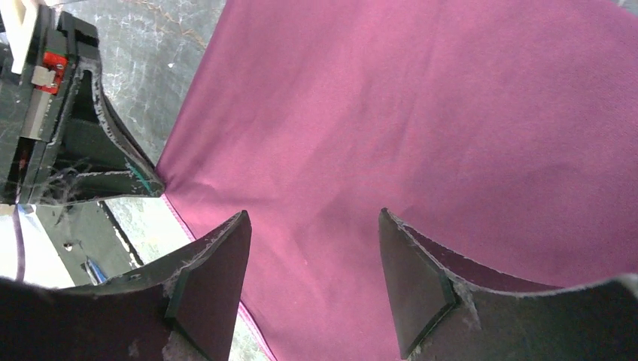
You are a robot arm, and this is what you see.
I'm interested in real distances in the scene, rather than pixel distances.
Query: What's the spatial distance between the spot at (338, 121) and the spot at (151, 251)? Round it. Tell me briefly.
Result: Best guess: 8 inches.
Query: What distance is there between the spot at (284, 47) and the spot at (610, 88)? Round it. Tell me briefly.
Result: ~6 inches
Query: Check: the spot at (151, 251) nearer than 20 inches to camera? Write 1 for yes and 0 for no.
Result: 1
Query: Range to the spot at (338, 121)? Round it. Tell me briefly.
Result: I'd say 7 inches.
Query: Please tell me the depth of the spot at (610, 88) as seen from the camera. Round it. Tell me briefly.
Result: The spot at (610, 88) sits about 5 inches away.
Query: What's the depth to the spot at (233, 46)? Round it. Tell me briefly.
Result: The spot at (233, 46) sits about 8 inches away.
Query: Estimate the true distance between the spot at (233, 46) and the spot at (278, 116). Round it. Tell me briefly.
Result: Estimated: 2 inches.
